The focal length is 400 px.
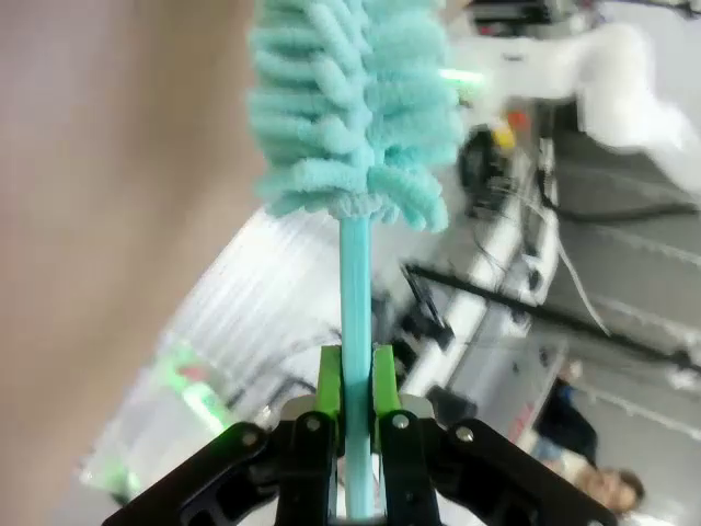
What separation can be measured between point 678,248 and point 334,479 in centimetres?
329.5

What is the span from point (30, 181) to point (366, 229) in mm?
222

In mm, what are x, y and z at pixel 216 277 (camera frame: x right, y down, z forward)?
(-170, 11, 483)

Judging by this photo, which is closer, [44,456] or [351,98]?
[351,98]

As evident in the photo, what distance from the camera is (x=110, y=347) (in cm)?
26.3

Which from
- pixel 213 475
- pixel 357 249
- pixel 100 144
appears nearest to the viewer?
pixel 213 475

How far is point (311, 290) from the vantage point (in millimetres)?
614

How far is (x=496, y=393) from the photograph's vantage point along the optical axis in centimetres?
93.2

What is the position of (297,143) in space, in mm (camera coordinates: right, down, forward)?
(-16, -37, 114)

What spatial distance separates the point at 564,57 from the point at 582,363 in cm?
232.2

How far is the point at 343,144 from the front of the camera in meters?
0.11

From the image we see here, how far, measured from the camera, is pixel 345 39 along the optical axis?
103mm

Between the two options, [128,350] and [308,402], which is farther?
[128,350]

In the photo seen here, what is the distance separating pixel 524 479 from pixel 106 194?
11.04 inches

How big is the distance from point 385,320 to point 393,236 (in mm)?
163

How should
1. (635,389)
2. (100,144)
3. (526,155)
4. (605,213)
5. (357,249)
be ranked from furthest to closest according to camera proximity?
(605,213)
(635,389)
(526,155)
(100,144)
(357,249)

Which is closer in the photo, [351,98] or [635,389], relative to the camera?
[351,98]

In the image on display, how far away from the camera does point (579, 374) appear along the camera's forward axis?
7.402ft

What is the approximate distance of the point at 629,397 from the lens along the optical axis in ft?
6.52

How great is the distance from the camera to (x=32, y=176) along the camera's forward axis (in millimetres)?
191

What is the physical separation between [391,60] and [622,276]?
9.833 ft

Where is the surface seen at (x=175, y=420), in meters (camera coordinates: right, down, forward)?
(-0.206, 0.178, 0.416)

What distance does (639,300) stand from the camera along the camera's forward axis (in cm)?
223.1
